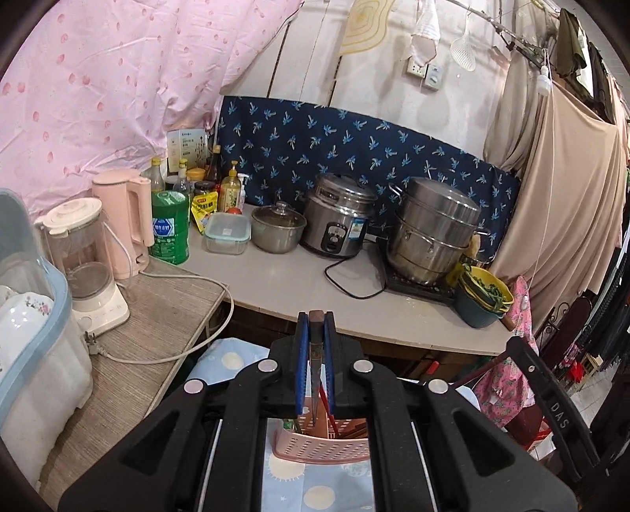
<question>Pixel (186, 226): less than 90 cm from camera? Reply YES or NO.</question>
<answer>YES</answer>
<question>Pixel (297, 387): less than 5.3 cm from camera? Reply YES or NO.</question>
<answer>NO</answer>
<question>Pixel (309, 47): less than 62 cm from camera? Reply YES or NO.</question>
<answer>NO</answer>
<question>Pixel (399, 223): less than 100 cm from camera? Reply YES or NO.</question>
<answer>YES</answer>
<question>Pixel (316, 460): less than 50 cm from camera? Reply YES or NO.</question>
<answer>YES</answer>
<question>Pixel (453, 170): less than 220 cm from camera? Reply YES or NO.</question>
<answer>YES</answer>
